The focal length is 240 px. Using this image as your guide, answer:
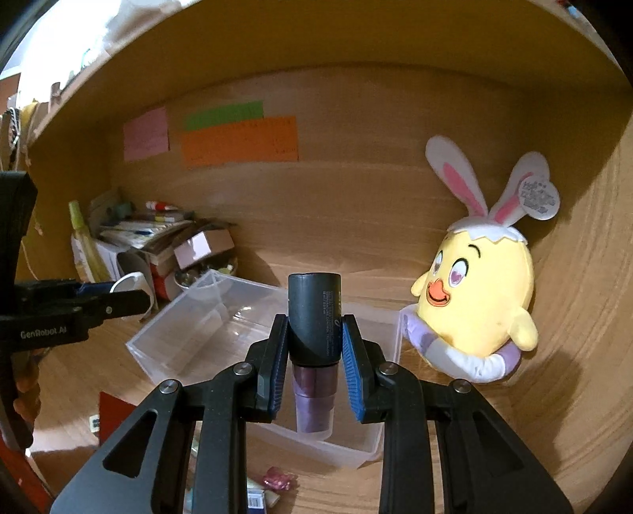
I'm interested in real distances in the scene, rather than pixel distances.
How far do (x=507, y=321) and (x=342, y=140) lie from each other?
28.2 centimetres

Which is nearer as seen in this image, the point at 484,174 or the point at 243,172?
the point at 484,174

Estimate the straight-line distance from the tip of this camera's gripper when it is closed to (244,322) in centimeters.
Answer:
24.0

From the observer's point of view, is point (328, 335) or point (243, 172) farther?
point (243, 172)

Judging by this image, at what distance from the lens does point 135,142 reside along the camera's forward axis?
35.0cm

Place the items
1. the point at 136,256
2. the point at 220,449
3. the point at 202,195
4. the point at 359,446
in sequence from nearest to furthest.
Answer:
1. the point at 220,449
2. the point at 359,446
3. the point at 136,256
4. the point at 202,195

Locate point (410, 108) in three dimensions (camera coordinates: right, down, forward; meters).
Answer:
(0.122, -0.191, 0.241)

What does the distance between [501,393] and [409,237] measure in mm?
254

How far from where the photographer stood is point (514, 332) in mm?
160

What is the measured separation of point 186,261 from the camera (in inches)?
13.56

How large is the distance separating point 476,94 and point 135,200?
629 millimetres

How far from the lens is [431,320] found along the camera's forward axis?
0.23 metres

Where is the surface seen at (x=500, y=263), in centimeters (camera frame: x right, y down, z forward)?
(17.6, 0.1, 17.9)

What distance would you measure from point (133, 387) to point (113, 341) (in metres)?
0.11

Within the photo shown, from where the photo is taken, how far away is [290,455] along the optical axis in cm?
17.9

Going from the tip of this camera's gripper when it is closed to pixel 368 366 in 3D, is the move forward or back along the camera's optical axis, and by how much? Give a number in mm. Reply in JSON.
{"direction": "back", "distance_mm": 52}

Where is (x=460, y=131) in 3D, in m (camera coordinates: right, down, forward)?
(0.187, -0.165, 0.234)

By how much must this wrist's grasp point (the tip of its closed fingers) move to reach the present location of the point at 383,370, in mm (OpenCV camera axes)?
(23, 0, -55)

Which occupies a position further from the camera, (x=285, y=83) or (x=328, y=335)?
(x=285, y=83)

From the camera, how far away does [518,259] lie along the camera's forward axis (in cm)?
17.0

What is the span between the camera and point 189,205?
1.279ft

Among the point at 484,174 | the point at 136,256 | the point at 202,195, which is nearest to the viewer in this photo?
the point at 484,174

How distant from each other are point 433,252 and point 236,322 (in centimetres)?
30.6

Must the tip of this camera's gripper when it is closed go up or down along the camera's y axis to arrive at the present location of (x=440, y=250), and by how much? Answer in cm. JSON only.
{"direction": "up", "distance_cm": 5.0}

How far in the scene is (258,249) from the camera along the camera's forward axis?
398mm

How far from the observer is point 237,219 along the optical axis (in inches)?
14.99

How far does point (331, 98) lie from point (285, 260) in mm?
256
